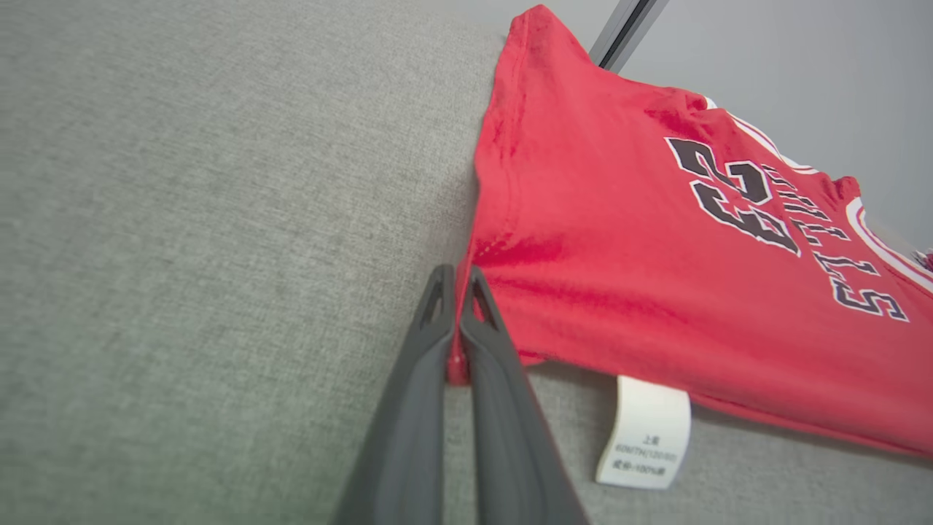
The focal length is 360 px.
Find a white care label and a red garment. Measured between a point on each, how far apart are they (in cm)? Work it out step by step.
White care label: at (646, 449), depth ≈ 10.2 cm
Red garment: at (691, 270), depth ≈ 16.3 cm
Gap across the image ≈ 7.1 cm
Depth gap = 16.3 − 10.2 = 6.1 cm
Straight-line distance = √(gap across the image² + depth gap²) = √(7.1² + 6.1²) = 9.4 cm
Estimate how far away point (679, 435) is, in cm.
10.4
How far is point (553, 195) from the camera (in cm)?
16.3
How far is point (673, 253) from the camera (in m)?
0.167
